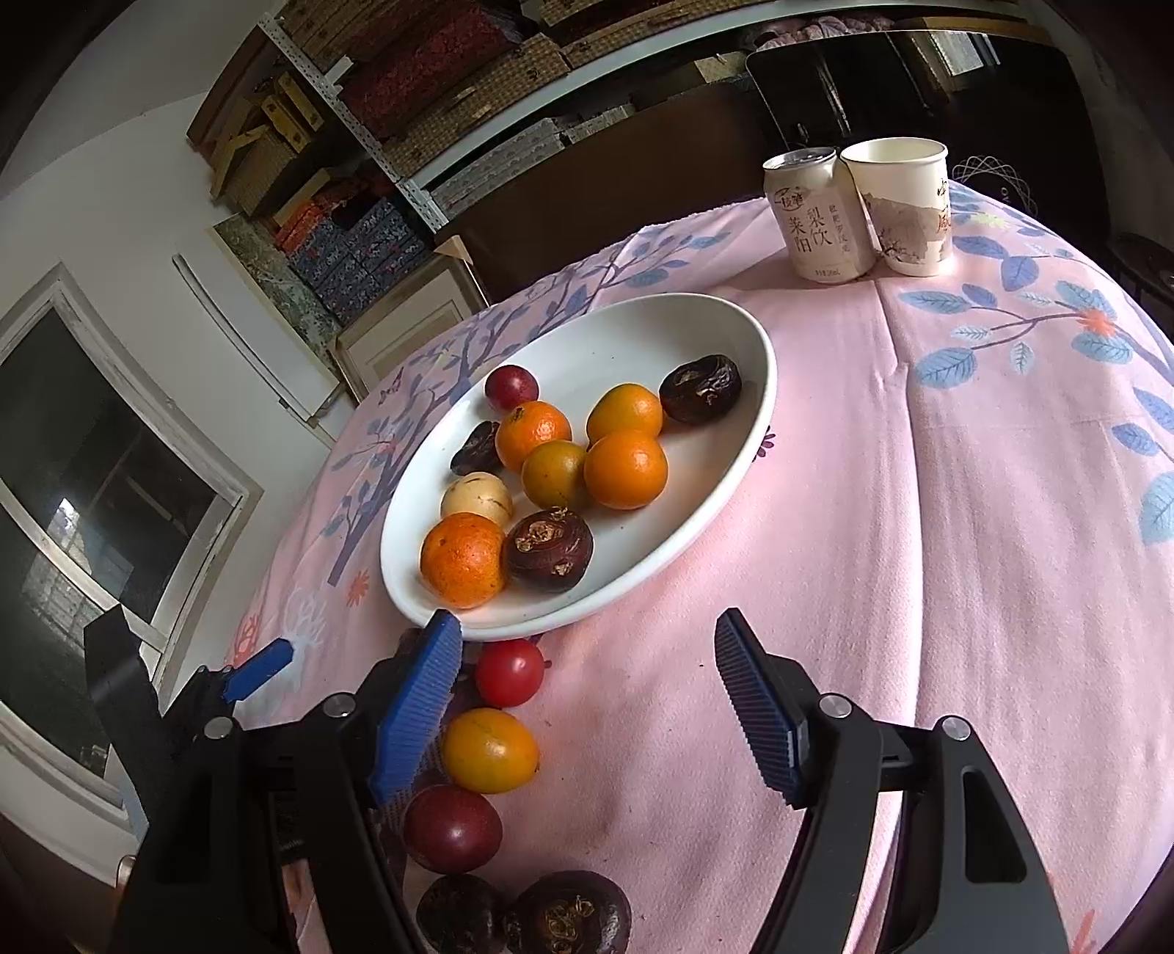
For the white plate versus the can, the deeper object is the white plate.
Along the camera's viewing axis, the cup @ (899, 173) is sixteen centimetres out.
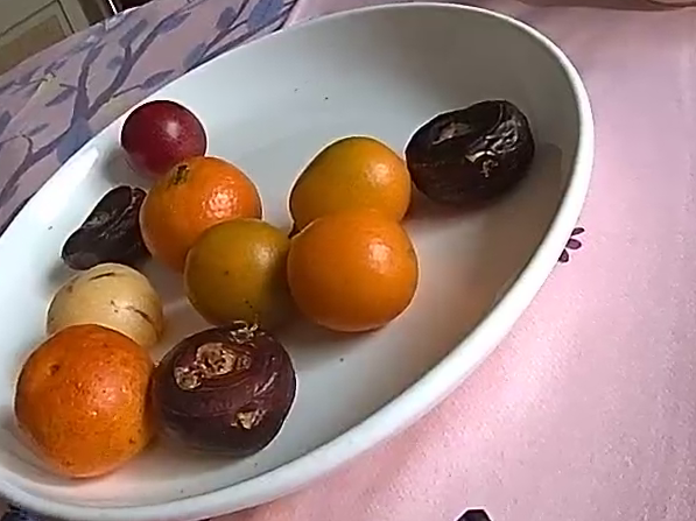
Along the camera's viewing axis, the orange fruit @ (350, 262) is nineteen centimetres out.
